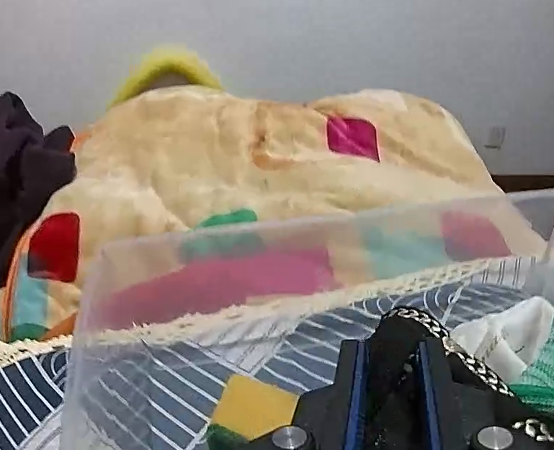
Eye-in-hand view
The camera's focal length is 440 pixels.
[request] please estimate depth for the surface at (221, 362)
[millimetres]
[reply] 224 millimetres
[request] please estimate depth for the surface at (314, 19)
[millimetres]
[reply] 1321 millimetres
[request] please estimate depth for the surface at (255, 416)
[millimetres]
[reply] 153 millimetres
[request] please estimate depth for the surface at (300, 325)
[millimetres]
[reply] 240 millimetres
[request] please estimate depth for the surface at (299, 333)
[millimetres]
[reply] 236 millimetres
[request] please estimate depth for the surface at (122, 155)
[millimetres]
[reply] 621 millimetres
